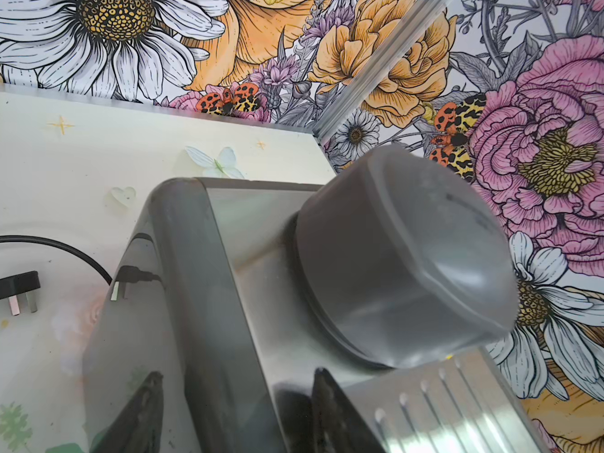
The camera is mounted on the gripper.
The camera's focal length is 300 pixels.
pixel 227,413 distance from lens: 8.5 cm
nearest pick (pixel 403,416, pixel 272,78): pixel 403,416
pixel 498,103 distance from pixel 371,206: 66.0 cm
